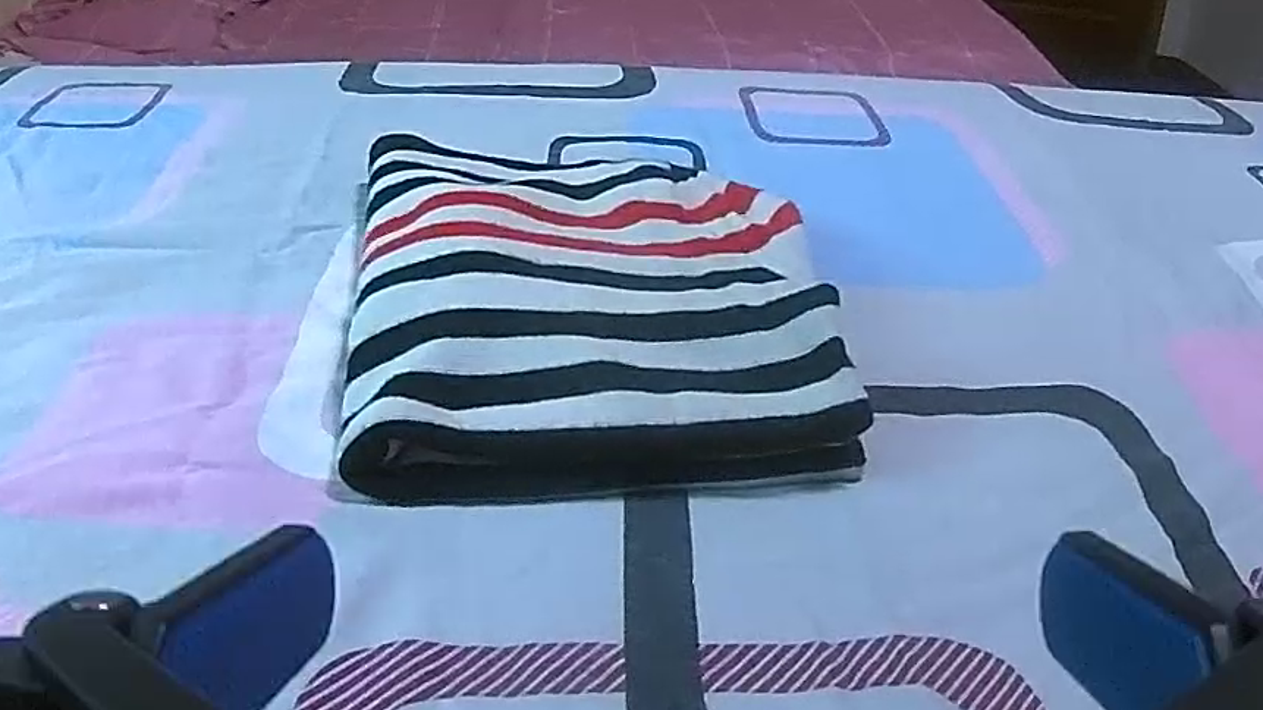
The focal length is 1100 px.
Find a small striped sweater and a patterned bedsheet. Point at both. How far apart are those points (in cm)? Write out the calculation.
Small striped sweater: pixel (615, 326), depth: about 47.3 cm
Patterned bedsheet: pixel (37, 346), depth: about 47.4 cm
Gap across the image: about 29.2 cm
Depth gap = 47.4 - 47.3 = 0.1 cm
Distance = sqrt(gap across the image^2 + depth gap^2) = sqrt(29.2^2 + 0.1^2) = 29.2 cm
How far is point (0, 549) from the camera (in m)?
0.356
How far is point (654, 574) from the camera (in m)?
0.395
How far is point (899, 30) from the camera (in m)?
1.940
